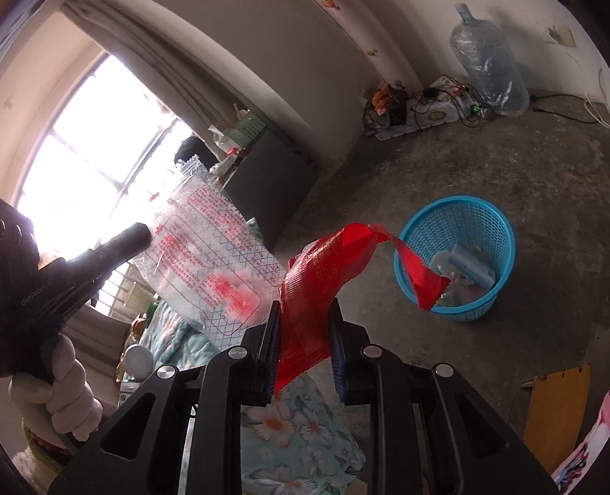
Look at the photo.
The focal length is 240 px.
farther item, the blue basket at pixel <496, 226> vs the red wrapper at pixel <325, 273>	blue basket
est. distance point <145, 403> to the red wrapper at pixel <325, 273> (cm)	9.1
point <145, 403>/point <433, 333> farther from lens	point <433, 333>
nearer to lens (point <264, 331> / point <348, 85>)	point <264, 331>
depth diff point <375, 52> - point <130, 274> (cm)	-127.2
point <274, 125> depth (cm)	128.1
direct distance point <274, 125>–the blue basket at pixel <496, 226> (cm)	127.3
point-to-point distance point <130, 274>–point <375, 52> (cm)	283.9
